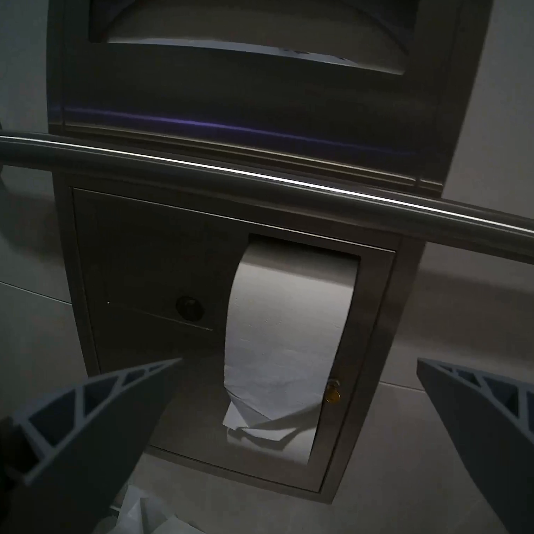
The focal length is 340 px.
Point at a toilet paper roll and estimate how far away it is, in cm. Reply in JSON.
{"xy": [300, 359], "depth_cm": 35.4}
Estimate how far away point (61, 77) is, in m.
0.324
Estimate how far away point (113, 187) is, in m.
0.363
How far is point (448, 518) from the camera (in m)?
0.539
